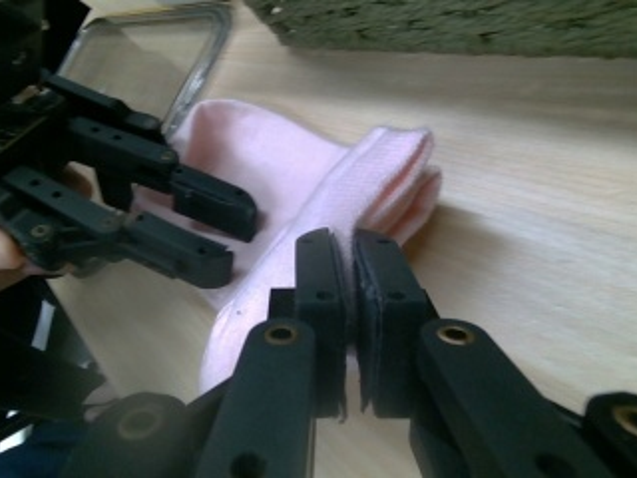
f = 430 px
distance from camera to point (552, 124) in centimeters?
13.1 centimetres.
Depth of point (263, 140) from the viewer in centimeters?
About 19.0 centimetres from the camera.
Depth to point (251, 128), please. Report lengths in centimeters.
I'd say 19.5 centimetres.
At what distance from the camera does point (2, 230) appear in centimeters?
The depth is 15.7 centimetres.
Tell me how far into the scene point (215, 122) sits, measured from the camera. Report lengths in centimeters.
20.2 centimetres.
